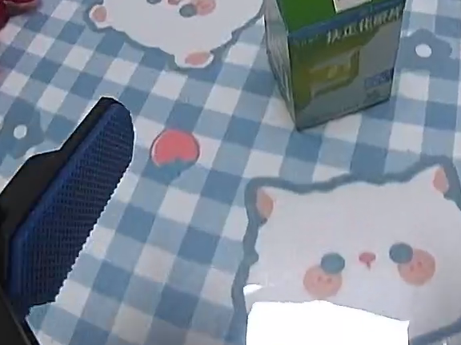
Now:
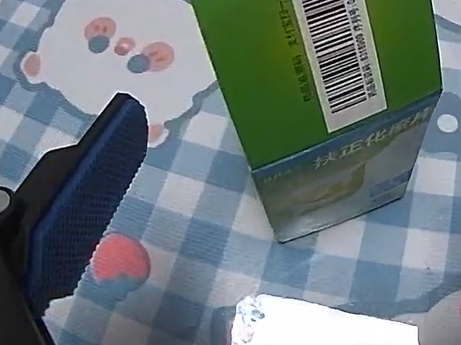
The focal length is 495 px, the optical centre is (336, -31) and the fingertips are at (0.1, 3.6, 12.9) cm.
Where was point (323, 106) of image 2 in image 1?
out of view
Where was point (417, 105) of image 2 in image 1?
[390, 1]
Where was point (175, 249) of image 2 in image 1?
[219, 137]
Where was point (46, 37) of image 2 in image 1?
out of view
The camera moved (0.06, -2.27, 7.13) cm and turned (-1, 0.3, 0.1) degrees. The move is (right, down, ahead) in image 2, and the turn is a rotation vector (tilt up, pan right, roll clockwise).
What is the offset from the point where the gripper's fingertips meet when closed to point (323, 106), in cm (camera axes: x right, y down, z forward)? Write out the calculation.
In image 1: out of view, so can't triangulate
Depth ≈ 9.9 cm
Right of the camera = (x - centre x) × depth / focal length = (323 - 336) × 9.9 / 495 = -0.3 cm
Down from the camera = (y - centre y) × depth / focal length = (106 - (-31)) × 9.9 / 495 = 2.7 cm
Offset = (right, down, depth) - fingertips = (-0.3, 2.7, 9.9) - (0.1, 3.6, 12.9) = (-0.4, -0.9, -3.0) cm
Between the fingers? maybe
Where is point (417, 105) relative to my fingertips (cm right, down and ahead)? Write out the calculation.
In image 1: (390, 1)
Lens distortion: small
Without the rotation = (390, 1) rotated by (1, -0.3, -0.1) degrees = (387, -8)
Shift in y = -8 - 105 = -113 px
Pixels from centre = -8 - (-31) = 23 px
Depth = (focal length × move down - pixels from centre × move ahead) / shift = (495 × (-2.27) - 23 × 7.13) / (-113) = (-1123.65 - 163.99) / (-113) = -1287.64 / (-113) = 11.4 cm
Right of the camera = (x - centre x) × depth / focal length = (417 - 336) × 11.4 / 495 = 1.9 cm
Down from the camera = (y - centre y) × depth / focal length = (105 - (-31)) × 11.4 / 495 = 3.1 cm
Offset = (right, down, depth) - fingertips = (1.9, 3.1, 11.4) - (0.1, 3.6, 12.9) = (1.8, -0.5, -1.5) cm
Between the fingers? yes
